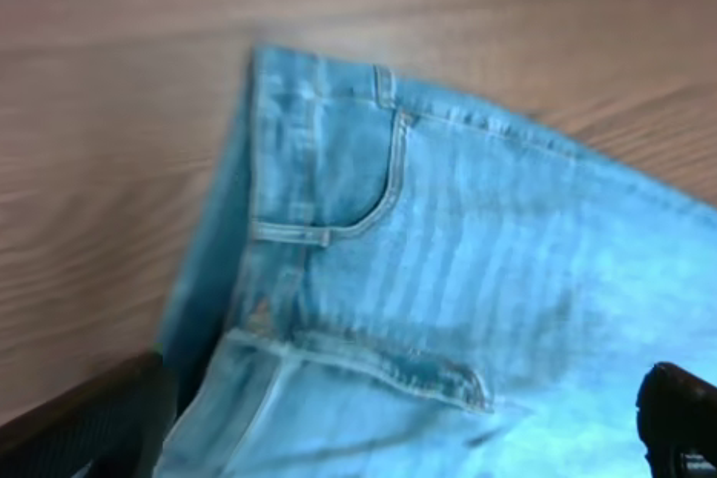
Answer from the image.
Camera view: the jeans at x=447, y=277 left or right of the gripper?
Right, that's it.
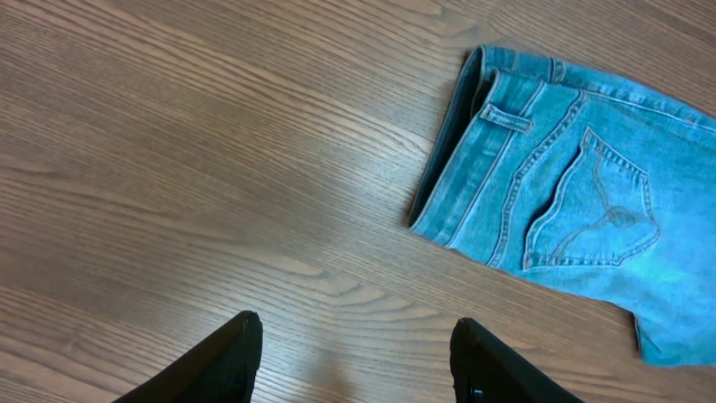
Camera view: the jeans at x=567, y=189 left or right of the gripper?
Right, that's it.
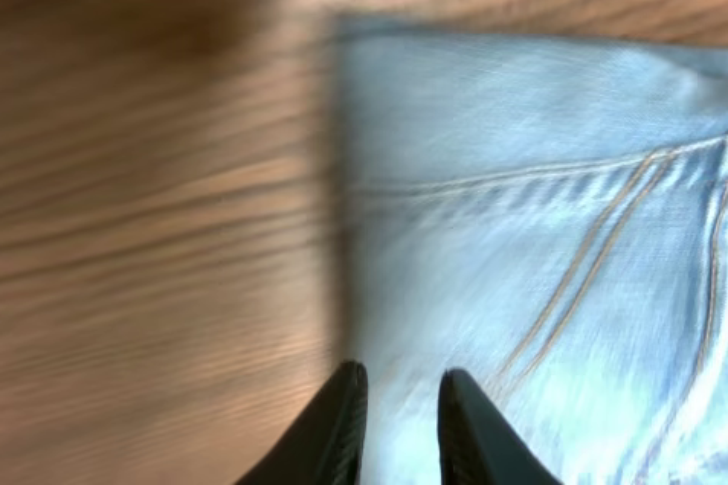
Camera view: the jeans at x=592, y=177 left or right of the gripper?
Right, that's it.
